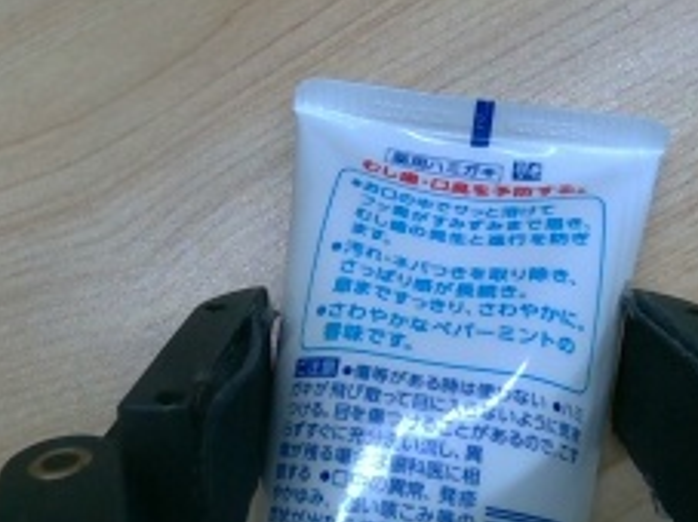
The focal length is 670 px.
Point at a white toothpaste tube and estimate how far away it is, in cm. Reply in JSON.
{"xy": [475, 201], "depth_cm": 8.8}
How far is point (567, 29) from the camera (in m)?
0.122
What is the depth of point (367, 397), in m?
0.085
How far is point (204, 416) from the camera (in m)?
0.068
